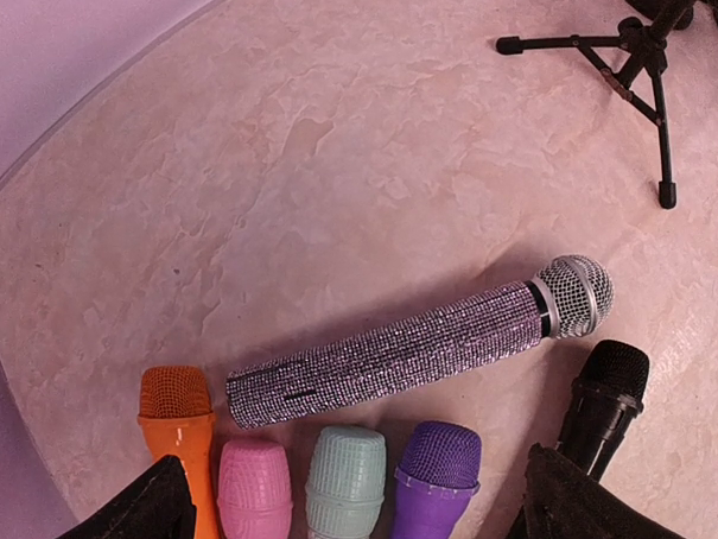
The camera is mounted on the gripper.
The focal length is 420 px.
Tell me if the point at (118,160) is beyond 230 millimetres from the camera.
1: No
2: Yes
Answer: 2
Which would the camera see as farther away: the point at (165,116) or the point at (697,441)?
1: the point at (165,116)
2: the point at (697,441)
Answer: 1
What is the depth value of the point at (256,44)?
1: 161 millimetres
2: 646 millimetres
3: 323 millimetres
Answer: 3
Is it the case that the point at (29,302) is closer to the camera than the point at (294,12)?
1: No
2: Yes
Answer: 2
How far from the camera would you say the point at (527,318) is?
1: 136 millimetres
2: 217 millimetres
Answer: 2
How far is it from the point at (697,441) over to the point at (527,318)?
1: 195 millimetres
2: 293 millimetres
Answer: 1
